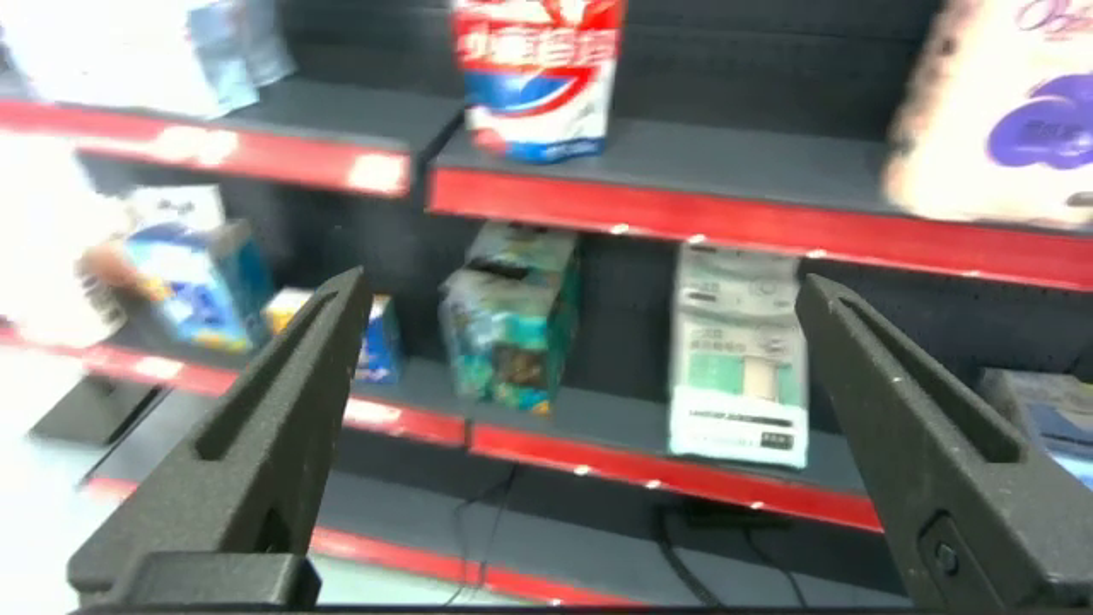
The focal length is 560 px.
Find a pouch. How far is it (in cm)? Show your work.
Pixel: (538, 69)
Opposite edges: (465, 82), (612, 82)
Span in the image = 612 − 465 = 147 px
Actual span ≈ 13.5 cm
Depth = focal length × actual span / span in the image = 560 × 13.5 / 147 = 51.4 cm
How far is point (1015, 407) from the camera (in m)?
0.76
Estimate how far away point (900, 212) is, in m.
0.46
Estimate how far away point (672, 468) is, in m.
0.73
